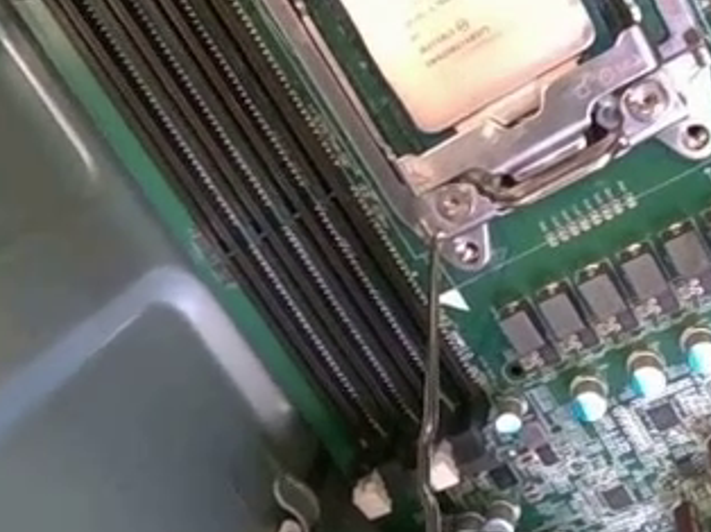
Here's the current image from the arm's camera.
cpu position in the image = (465,3)
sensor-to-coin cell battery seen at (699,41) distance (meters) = not in frame
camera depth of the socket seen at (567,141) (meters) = 0.185
